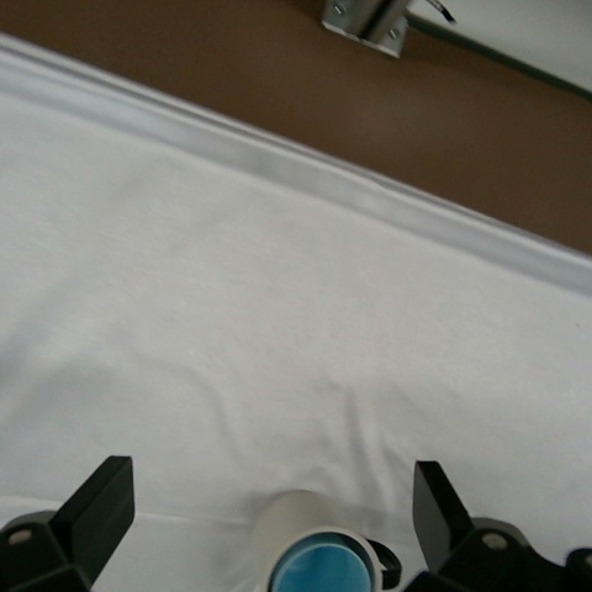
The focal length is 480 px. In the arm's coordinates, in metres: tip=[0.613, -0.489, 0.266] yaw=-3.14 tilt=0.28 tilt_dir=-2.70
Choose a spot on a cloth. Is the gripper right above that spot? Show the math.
Cloth: pixel (276, 284)
Spot straight below the gripper: (219, 380)
Gap right in the image ≈ 0.053 m
Gap up in the image ≈ 0.086 m
Image right, in the arm's axes = (cos(yaw), sin(yaw)) = (cos(-3.14), sin(-3.14)) = (-1.000, -0.002)
Image up, in the arm's axes = (-sin(yaw), cos(yaw)) = (0.002, -1.000)
Move = gap right × image right + gap up × image up = 0.053 × (-1.000, -0.002) + 0.086 × (0.002, -1.000) = (-0.053, -0.086) m
Target = tip + move = (0.613, -0.489) + (-0.053, -0.086) = (0.560, -0.575) m
Length of the move = √((-0.053)² + (-0.086)²) = 0.101 m
Lined up (within 0.02 m)? 0.101 ≥ 0.02, so no
